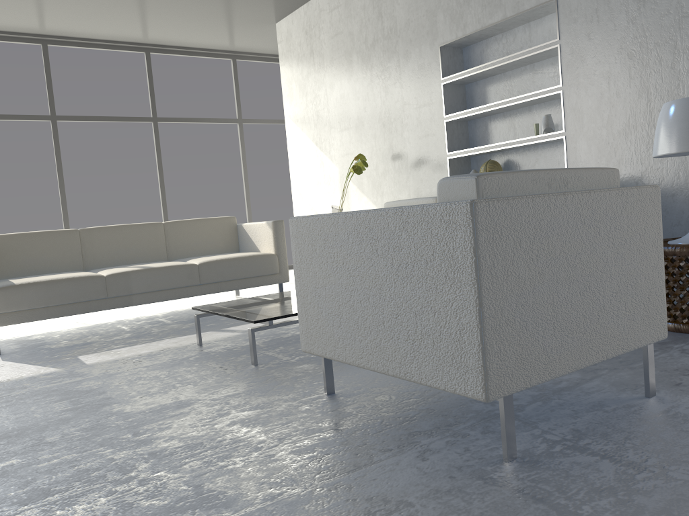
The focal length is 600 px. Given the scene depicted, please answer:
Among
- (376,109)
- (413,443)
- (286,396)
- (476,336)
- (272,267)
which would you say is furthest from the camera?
(376,109)

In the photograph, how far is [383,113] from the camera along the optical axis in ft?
15.2

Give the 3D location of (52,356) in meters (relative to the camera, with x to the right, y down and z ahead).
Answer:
(-1.49, 0.50, 3.04)

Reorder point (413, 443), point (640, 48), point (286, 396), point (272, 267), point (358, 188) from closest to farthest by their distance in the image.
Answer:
1. point (413, 443)
2. point (286, 396)
3. point (640, 48)
4. point (272, 267)
5. point (358, 188)

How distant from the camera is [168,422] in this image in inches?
71.9

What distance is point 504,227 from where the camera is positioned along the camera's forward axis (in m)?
1.30

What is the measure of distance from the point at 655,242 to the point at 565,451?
2.16ft

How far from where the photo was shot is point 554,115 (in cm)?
362

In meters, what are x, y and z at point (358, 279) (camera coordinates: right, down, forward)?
(0.04, 0.06, 1.62)

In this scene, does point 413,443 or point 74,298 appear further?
point 74,298

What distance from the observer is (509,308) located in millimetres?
1310

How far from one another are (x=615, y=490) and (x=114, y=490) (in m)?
1.09

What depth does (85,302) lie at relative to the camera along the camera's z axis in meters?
3.45

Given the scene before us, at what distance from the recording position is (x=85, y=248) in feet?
13.1

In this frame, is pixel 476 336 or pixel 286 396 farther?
pixel 286 396

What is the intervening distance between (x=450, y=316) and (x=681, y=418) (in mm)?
692

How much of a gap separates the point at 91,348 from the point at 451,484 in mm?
2469

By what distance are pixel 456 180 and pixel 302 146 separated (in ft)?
14.4

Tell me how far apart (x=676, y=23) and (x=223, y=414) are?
8.71 feet

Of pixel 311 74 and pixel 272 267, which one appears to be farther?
pixel 311 74

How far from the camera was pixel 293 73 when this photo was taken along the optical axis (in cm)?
565

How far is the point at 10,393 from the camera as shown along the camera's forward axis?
2.36 m

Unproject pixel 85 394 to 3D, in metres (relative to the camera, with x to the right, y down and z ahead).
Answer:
(-0.98, 0.51, 2.25)
